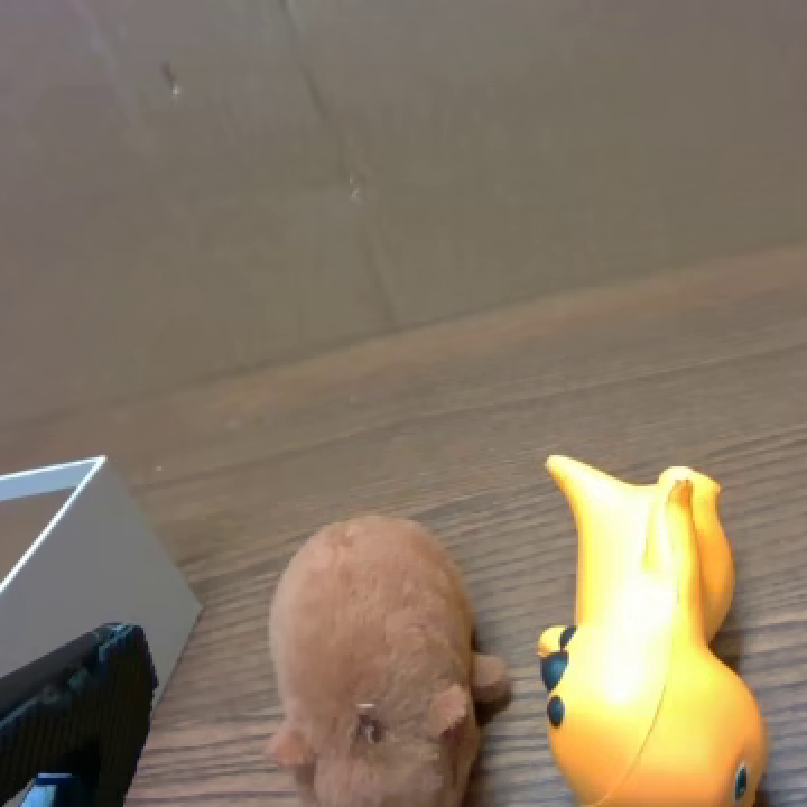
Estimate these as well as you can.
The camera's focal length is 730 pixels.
[request] If a tool must reach the yellow plastic toy from the side not facing the plush, is that right or left, from the camera's view?
[reply] Right.
[request] An arrow drawn on the photo from the yellow plastic toy to the plush points which way horizontally, left or right?
[reply] Left.
